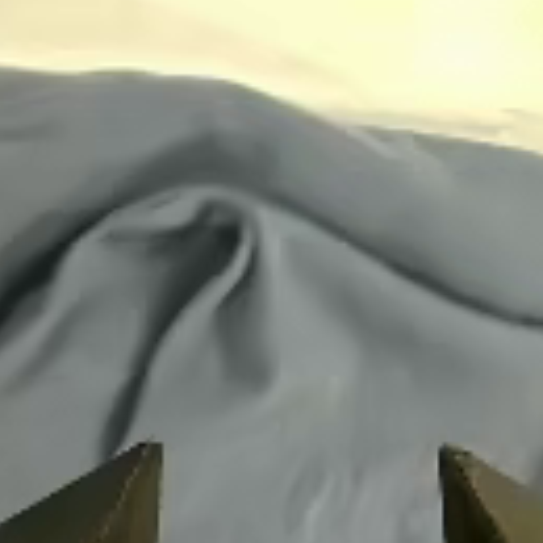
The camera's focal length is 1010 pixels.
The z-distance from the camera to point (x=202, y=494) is 306 millimetres.
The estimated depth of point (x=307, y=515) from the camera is 331 millimetres.
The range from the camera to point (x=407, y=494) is 353 millimetres.
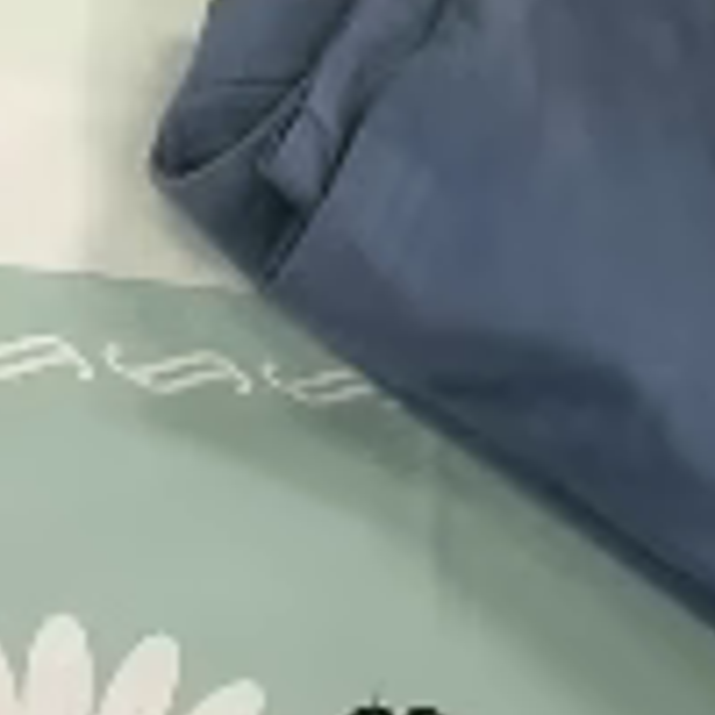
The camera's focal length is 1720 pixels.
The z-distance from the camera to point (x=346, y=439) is 382 millimetres.
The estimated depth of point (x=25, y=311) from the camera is 362 millimetres.
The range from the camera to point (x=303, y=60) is 382 millimetres.
